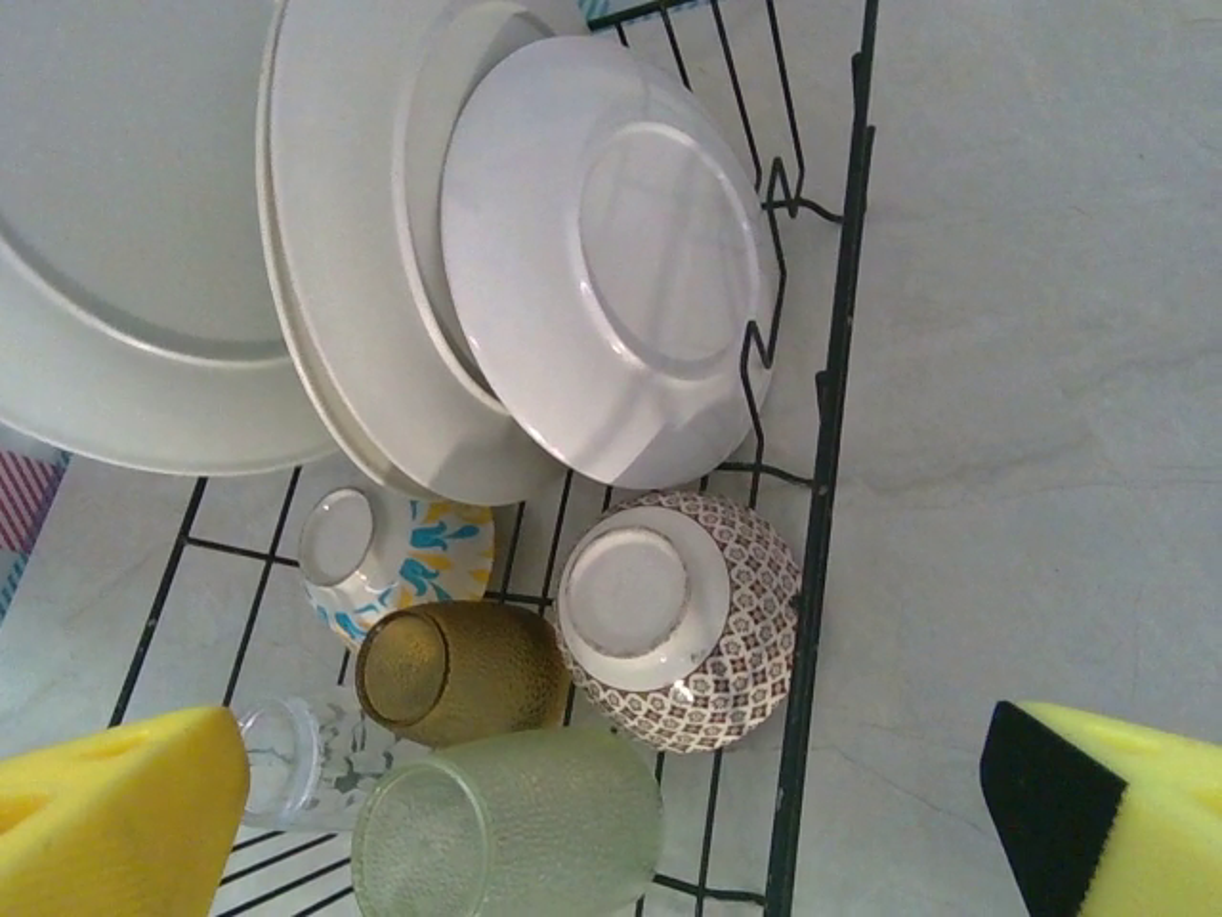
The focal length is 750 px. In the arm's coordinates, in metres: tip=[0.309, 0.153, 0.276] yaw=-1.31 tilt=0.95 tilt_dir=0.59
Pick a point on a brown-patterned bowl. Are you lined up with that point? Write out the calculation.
Brown-patterned bowl: at (678, 619)
Where the gripper would land if lowered straight down: (877, 779)
Gap right in the picture: about -0.053 m
Gap up in the picture: about 0.054 m
Picture right, in the arm's axes = (cos(yaw), sin(yaw)) = (cos(-1.31), sin(-1.31)) = (0.258, -0.966)
Picture up, in the arm's axes = (-sin(yaw), cos(yaw)) = (0.966, 0.258)
Move = gap right * picture right + gap up * picture up = -0.053 * (0.258, -0.966) + 0.054 * (0.966, 0.258) = (0.038, 0.065) m
Goal = tip + move = (0.309, 0.153) + (0.038, 0.065) = (0.347, 0.218) m
Distance to move = sqrt(0.038^2 + 0.065^2) = 0.075 m
Lined up (within 0.02 m)? 0.075 >= 0.02, so no
